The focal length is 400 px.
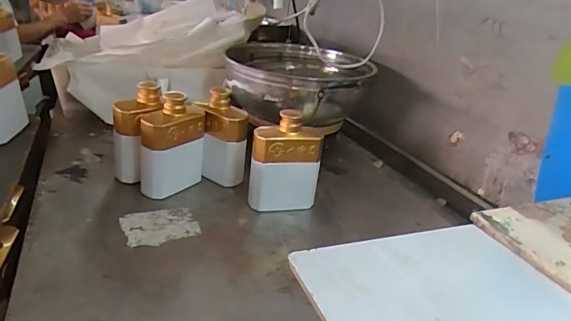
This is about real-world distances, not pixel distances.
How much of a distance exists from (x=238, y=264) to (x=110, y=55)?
2.190 ft

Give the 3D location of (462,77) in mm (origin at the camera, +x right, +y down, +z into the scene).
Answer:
(308, -145, 705)

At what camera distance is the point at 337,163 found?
82.6 centimetres

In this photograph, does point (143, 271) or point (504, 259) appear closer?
point (504, 259)

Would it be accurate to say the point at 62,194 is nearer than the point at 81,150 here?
Yes

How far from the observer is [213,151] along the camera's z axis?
693 millimetres

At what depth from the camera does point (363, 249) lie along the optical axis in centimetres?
42.0

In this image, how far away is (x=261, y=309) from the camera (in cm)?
48.5

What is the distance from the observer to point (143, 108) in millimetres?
683

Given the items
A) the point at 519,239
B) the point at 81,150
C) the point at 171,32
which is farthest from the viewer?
the point at 171,32

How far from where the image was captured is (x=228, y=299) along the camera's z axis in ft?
1.620

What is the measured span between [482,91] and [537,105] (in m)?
0.101

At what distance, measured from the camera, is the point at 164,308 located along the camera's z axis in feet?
1.558

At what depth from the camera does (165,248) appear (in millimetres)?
564

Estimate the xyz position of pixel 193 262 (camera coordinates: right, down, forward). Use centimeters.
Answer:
(-12.4, 13.8, 54.6)

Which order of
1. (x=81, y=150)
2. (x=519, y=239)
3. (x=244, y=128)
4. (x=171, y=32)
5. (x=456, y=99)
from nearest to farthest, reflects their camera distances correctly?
(x=519, y=239) → (x=244, y=128) → (x=456, y=99) → (x=81, y=150) → (x=171, y=32)

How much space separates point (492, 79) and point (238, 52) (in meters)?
0.499

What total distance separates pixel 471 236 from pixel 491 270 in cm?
4.8

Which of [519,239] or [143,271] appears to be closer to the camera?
[519,239]

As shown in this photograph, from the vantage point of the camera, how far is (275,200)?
65.8 cm

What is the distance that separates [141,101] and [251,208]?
26.8 cm

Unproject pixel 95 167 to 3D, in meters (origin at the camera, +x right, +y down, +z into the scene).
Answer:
(-0.360, 0.013, 0.766)

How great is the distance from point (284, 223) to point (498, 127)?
0.389m
